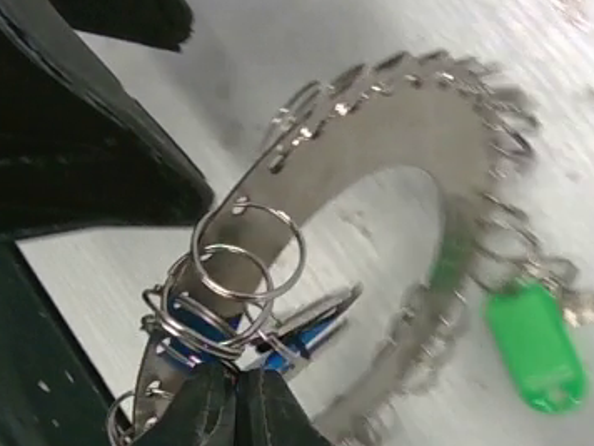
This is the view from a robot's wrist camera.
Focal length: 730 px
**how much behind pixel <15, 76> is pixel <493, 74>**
117 mm

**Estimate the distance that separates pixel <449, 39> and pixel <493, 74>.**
19 mm

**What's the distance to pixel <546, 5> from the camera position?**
250 mm

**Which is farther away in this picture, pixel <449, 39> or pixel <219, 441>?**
pixel <449, 39>

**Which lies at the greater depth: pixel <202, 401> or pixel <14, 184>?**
pixel <14, 184>

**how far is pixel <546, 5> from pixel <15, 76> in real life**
181 mm

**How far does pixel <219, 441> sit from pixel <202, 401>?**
11 mm

